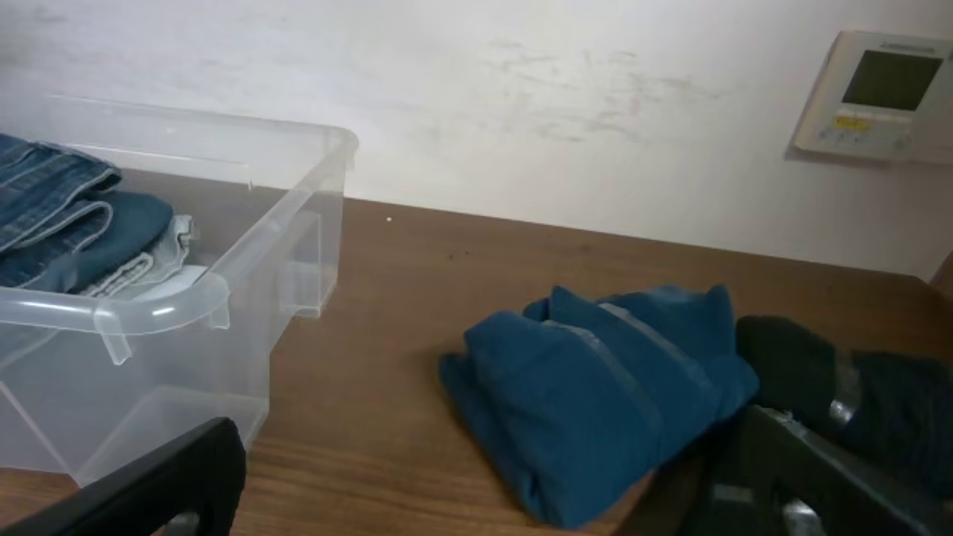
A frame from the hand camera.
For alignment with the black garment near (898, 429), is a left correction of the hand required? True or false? false
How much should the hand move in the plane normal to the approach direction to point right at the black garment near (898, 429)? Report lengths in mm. right 286 mm; down 163 mm
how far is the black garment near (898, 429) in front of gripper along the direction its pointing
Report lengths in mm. 178 mm
